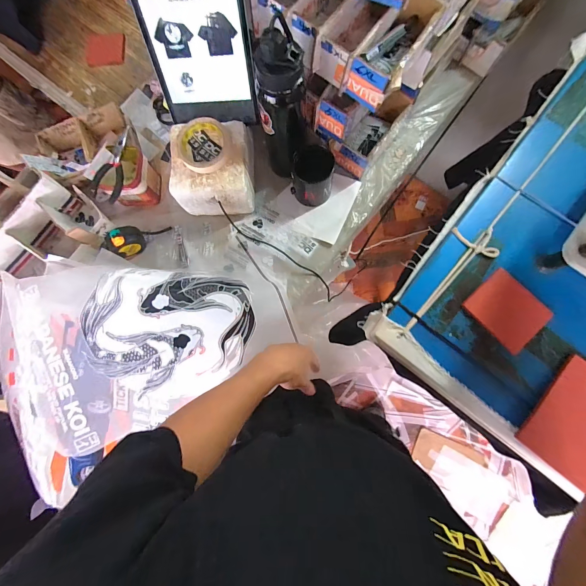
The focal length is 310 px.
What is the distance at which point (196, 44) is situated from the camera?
1.572 ft

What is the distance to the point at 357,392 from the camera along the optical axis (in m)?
1.26

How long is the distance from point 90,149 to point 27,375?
448mm

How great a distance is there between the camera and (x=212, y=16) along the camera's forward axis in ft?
1.49

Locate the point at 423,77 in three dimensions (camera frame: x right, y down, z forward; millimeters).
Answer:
(246, -407, 575)

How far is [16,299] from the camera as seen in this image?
0.54m

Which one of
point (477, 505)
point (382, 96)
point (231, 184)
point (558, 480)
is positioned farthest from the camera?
point (477, 505)

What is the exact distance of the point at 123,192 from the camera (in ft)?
1.93

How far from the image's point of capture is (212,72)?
50.9 centimetres

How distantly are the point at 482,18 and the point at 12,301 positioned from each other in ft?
3.36

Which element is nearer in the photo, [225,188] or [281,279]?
[225,188]

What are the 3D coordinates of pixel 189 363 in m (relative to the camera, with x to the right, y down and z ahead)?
(-0.183, 0.125, 0.543)

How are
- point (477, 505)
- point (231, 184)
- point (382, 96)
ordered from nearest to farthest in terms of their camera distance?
point (382, 96)
point (231, 184)
point (477, 505)

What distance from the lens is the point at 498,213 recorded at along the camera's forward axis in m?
0.44

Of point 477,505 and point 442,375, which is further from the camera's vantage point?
point 477,505

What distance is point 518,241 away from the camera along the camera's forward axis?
1.442ft

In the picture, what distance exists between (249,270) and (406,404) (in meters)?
0.97

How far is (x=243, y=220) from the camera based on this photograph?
0.65m

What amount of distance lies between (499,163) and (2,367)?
3.042ft

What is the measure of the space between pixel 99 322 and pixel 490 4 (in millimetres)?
921

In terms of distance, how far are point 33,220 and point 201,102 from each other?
0.40m

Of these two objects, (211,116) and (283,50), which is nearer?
(283,50)

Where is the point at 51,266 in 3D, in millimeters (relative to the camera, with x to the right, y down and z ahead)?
(-445, -50, 564)
